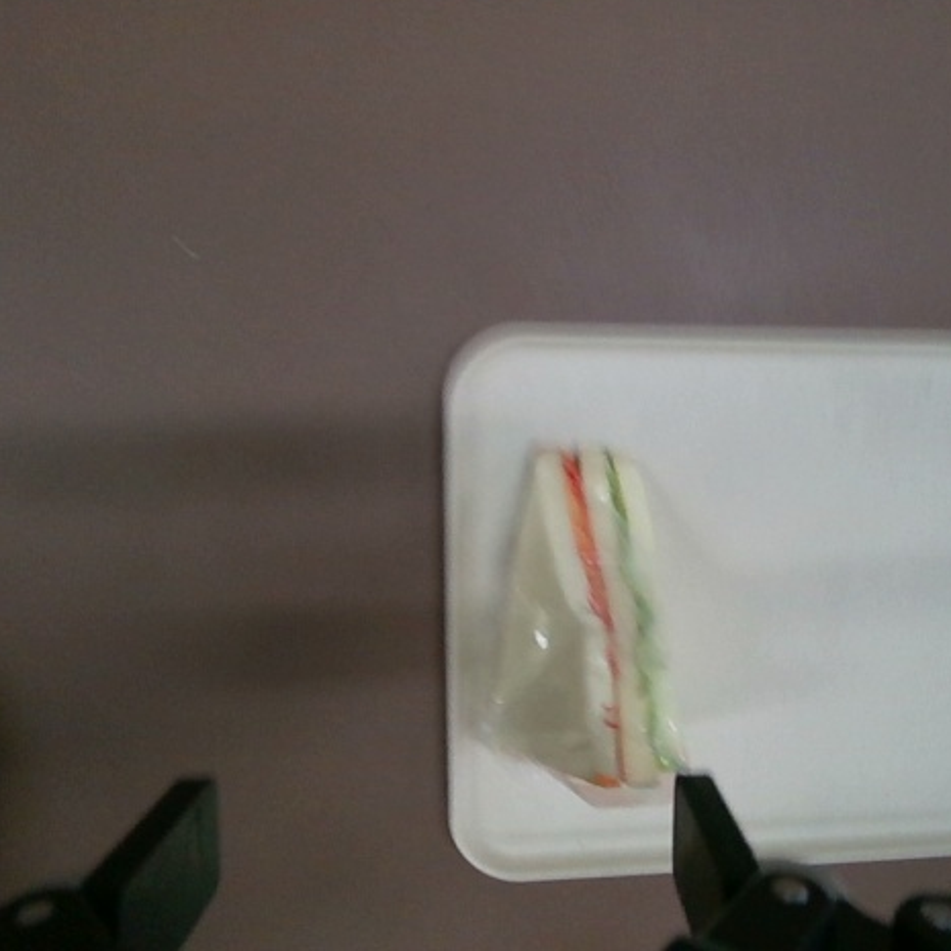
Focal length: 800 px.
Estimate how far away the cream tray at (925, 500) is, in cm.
41.2
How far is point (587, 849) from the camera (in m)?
0.396
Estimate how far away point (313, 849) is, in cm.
38.3
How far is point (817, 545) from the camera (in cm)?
38.7
